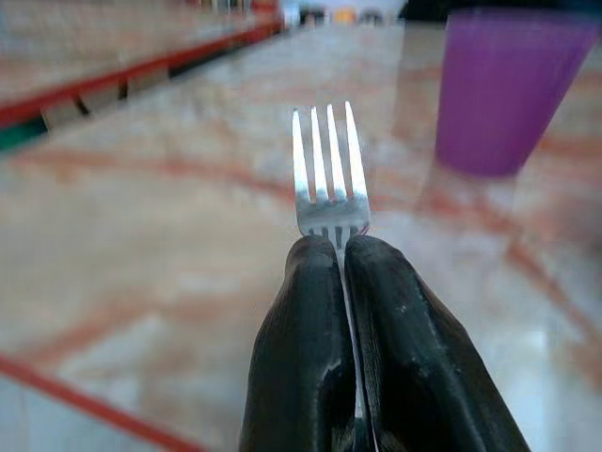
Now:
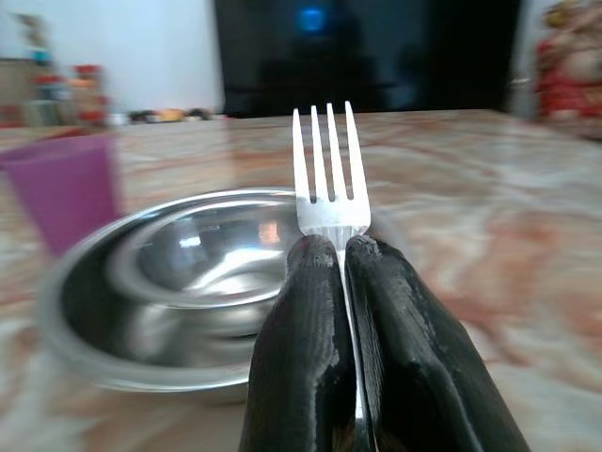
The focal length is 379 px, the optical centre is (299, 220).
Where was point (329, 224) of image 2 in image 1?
moved
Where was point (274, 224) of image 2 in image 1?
out of view
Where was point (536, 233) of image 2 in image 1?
out of view
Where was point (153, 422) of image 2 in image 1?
out of view
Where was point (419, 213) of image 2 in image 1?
out of view
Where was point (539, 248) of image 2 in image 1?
out of view
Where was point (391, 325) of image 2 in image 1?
on the gripper
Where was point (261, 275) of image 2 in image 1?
out of view
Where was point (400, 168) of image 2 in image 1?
out of view
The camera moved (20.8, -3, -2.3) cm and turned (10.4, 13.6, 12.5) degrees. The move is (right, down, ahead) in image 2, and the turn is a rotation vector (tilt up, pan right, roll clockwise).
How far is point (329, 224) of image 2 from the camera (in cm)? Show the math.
In image 1: it moved, so can't triangulate
Depth ≈ 11.9 cm
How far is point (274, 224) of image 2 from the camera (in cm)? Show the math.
In image 1: out of view, so can't triangulate
Depth ≈ 23.3 cm
